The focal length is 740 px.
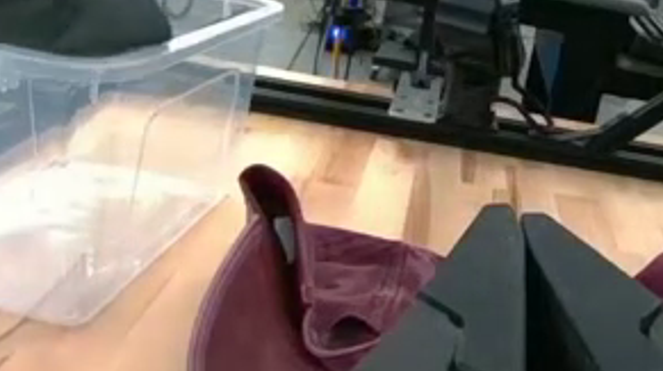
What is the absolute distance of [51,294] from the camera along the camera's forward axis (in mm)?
436

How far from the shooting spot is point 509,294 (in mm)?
76

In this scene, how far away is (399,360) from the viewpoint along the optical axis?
6.5 centimetres

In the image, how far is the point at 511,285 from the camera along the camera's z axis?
0.256 feet

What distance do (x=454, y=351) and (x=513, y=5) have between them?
698 mm

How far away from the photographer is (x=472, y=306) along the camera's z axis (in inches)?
2.90

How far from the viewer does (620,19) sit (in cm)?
100.4

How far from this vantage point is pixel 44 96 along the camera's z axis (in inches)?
15.35

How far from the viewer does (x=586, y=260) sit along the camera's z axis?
8.4 centimetres

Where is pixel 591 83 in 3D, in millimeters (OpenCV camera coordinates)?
(389, -152, 1054)

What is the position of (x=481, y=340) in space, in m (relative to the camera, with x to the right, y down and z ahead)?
(0.014, 0.014, 0.067)

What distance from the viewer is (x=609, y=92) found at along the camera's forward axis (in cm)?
104.7

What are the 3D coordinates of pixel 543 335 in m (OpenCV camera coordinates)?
(0.024, 0.017, 0.083)
